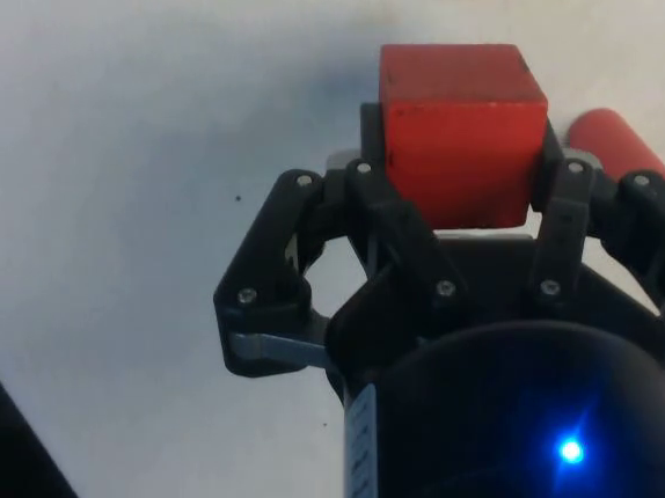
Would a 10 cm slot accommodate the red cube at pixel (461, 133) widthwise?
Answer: Yep
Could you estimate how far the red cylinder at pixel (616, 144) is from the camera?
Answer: Roughly 32.4 cm from the viewpoint.
